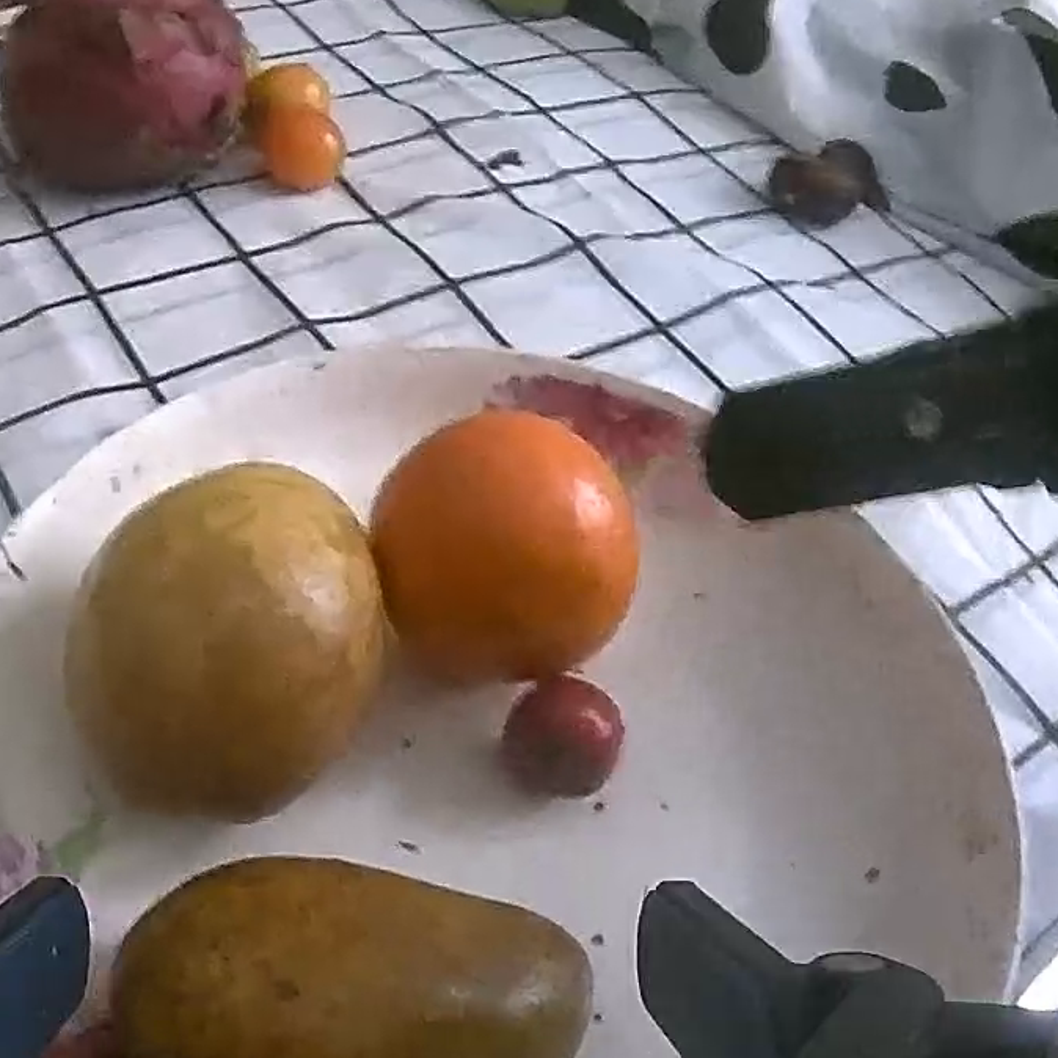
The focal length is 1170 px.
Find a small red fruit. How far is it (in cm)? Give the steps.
Position in the image: (561, 733)
Edges: (535, 793), (590, 684)
Apparent size = √((590 - 535)² + (793 - 684)²) = 122 px
Actual size ≈ 2.3 cm
Distance from the camera = focal length · actual size / apparent size = 1170 · 2.3 / 122 = 22.1 cm
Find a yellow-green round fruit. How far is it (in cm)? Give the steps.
Position in the image: (225, 638)
Edges: (188, 477), (262, 813)
Apparent size = √((262 - 188)² + (813 - 477)²) = 344 px
Actual size ≈ 5.8 cm
Distance from the camera = focal length · actual size / apparent size = 1170 · 5.8 / 344 = 19.7 cm
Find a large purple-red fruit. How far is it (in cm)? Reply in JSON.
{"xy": [121, 76], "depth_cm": 30.1}
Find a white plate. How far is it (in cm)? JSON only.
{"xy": [893, 721], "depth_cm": 22.3}
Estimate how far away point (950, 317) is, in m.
0.349
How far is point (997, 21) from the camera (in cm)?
36.6
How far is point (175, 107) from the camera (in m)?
0.313
